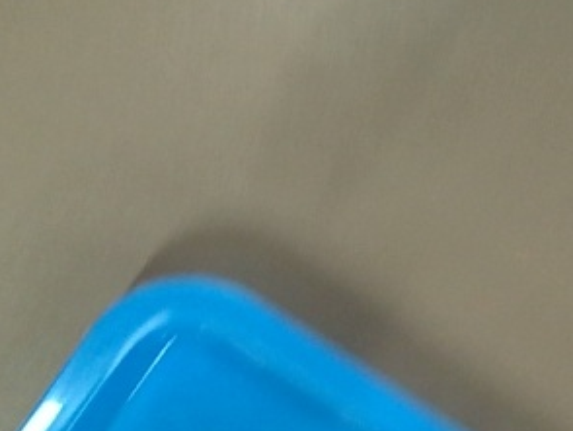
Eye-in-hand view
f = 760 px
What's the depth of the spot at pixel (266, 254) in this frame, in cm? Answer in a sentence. The range from the camera to the spot at pixel (266, 254) is 28.2 centimetres.
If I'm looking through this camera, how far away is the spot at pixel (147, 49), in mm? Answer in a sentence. The range from the camera to the spot at pixel (147, 49) is 273 millimetres.
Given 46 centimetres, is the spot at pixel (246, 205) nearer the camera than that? Yes.
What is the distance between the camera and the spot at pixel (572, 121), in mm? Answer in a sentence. The spot at pixel (572, 121) is at a depth of 278 millimetres.
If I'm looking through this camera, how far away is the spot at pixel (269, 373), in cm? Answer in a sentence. The z-distance from the camera to the spot at pixel (269, 373) is 28.3 centimetres.
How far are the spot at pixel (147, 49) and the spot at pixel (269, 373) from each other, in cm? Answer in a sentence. The direct distance between the spot at pixel (147, 49) and the spot at pixel (269, 373) works out to 12.5 centimetres.
